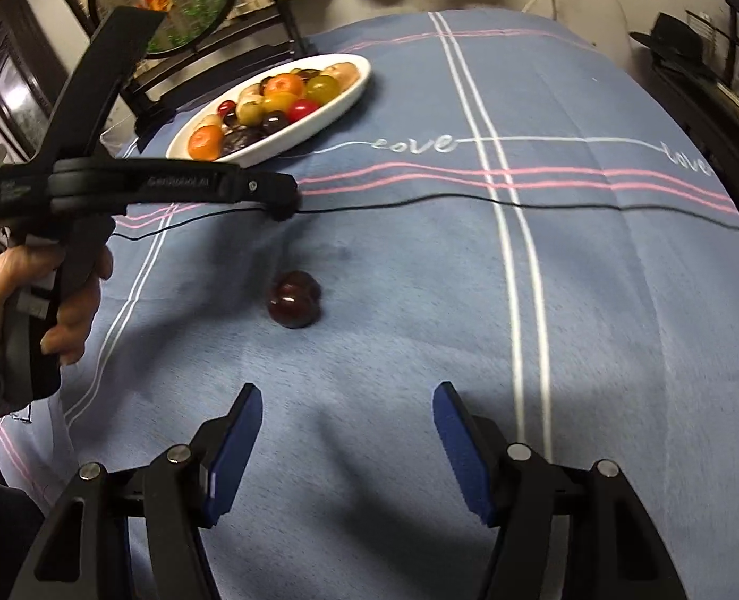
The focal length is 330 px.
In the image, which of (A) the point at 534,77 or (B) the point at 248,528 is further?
(A) the point at 534,77

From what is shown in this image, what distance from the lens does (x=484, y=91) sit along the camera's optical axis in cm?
24.8

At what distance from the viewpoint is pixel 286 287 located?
171 mm

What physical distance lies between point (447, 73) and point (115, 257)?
1.363 feet

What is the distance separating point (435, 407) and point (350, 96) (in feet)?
0.883

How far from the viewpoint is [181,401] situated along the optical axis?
0.170 m

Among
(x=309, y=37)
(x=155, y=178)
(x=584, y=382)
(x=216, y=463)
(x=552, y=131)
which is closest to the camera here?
(x=216, y=463)

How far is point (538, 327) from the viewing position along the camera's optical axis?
0.464 ft

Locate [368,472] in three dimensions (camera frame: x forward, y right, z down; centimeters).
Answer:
(12.8, 0.1, 7.5)

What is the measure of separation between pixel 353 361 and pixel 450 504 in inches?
3.24

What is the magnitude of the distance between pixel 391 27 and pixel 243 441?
0.605m

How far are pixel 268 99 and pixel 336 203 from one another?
0.531 feet

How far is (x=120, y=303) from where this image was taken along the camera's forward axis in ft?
0.796

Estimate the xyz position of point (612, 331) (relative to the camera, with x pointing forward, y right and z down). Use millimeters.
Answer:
(126, 119, 14)

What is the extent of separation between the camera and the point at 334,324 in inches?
6.83

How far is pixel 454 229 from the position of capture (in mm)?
181

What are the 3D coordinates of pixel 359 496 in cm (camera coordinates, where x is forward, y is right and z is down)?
(12.3, -0.3, 8.5)

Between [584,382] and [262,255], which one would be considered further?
[262,255]

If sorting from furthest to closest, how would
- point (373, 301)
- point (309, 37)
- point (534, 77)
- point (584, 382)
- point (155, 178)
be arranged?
point (309, 37) → point (534, 77) → point (373, 301) → point (584, 382) → point (155, 178)

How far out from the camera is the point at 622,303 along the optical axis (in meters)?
0.130

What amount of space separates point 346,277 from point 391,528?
5.30 inches

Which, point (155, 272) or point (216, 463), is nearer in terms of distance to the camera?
point (216, 463)

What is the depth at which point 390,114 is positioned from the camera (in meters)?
0.265
